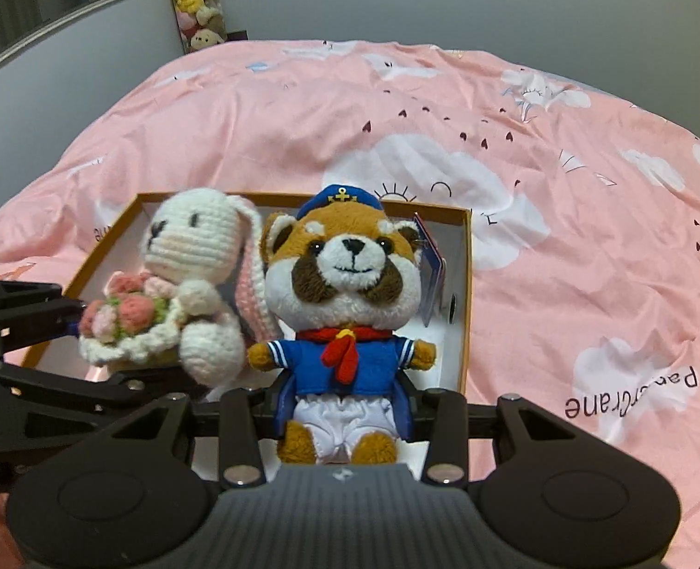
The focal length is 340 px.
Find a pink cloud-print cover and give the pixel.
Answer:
(558, 165)

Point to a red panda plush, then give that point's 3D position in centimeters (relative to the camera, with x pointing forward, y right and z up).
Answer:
(346,276), at (12.2, -0.1, 0.3)

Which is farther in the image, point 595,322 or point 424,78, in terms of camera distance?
point 424,78

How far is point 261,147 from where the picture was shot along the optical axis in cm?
36.4

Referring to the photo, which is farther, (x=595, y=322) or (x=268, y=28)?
(x=268, y=28)

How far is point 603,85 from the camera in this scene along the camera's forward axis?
1.267 meters

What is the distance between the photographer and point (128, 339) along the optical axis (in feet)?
0.414

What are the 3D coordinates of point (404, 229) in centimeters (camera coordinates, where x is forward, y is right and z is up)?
(14.6, 2.3, 2.4)

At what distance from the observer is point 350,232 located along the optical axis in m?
0.132

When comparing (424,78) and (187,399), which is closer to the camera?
(187,399)

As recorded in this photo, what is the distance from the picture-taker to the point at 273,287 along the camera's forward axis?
0.130m

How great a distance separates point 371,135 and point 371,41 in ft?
5.339

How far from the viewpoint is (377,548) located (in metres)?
0.039

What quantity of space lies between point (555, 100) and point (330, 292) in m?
0.725

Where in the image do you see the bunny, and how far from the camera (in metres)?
[194,259], 0.148 metres

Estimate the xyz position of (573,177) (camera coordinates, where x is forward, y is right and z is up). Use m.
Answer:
(0.371, 0.295, 0.143)

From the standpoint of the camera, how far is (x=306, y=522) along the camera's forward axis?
44 millimetres

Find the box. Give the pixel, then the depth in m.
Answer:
[466, 276], 0.178 m

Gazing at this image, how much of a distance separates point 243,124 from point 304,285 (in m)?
0.341

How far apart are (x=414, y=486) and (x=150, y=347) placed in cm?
12.1

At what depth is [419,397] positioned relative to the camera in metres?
0.100
